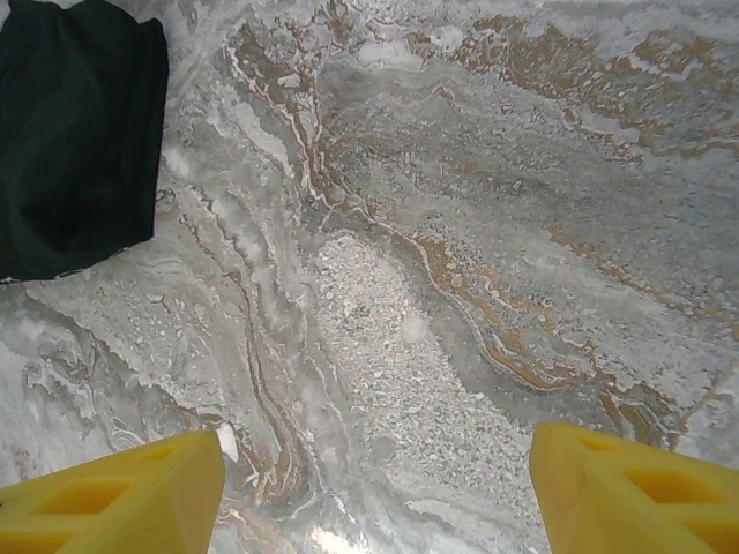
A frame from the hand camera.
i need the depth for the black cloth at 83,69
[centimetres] 28.0 cm
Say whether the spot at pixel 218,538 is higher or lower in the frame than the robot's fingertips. lower
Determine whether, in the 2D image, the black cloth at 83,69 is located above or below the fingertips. above
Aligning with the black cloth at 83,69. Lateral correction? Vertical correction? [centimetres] 18.0 cm to the left, 7.1 cm up
